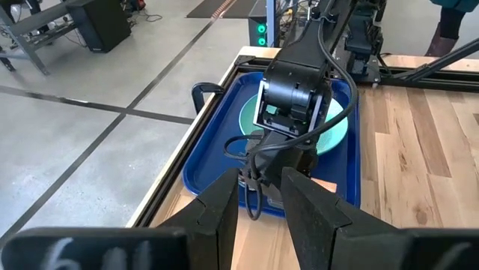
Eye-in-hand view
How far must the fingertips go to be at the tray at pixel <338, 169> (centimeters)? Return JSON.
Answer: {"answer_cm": 44.7}
